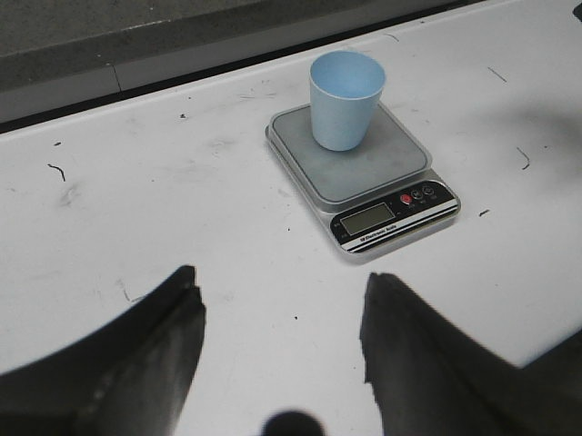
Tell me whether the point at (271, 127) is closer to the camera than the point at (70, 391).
No
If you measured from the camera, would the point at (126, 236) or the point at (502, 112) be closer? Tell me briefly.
That's the point at (126, 236).
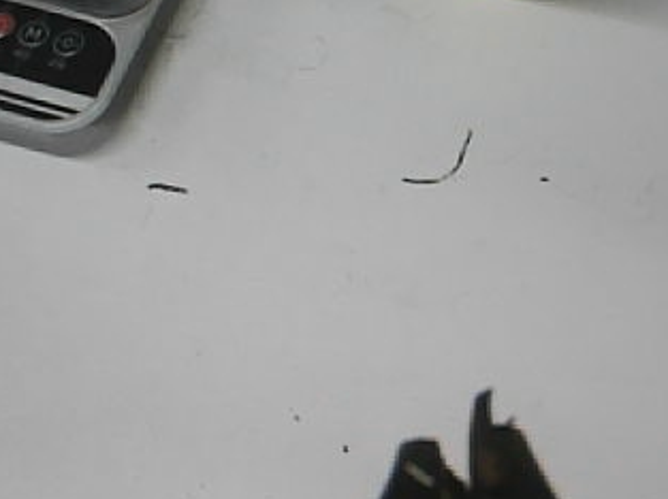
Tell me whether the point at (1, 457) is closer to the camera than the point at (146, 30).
Yes
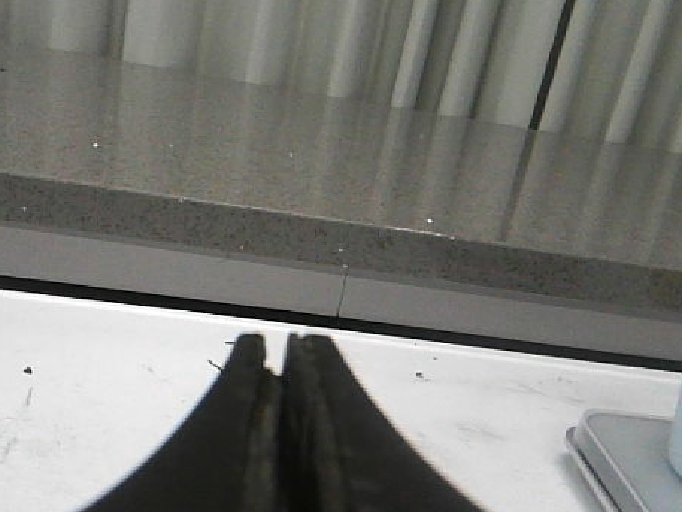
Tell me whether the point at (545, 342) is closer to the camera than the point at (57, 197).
No
